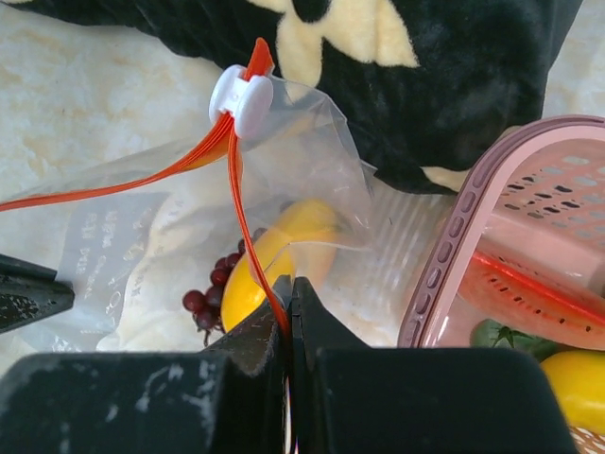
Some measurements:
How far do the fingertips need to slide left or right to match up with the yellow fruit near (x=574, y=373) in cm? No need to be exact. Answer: right by 23
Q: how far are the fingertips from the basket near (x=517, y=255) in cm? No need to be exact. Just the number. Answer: 27
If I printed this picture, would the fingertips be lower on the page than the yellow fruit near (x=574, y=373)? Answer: No
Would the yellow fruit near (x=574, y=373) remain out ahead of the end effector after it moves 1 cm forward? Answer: Yes
